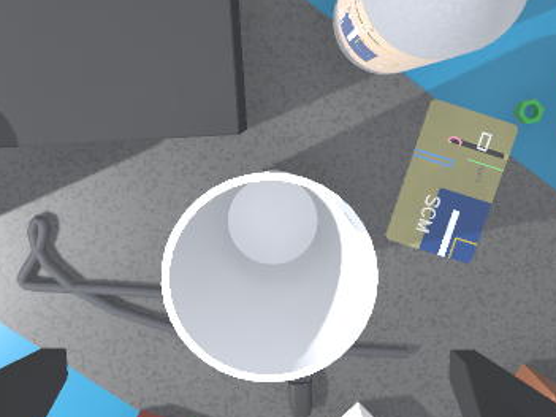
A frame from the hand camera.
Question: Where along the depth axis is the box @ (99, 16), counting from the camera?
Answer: 24.4 cm

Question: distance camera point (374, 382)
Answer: 34.3 cm

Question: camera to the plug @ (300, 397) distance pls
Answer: 33.4 cm

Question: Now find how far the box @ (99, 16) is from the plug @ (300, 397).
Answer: 23.5 cm

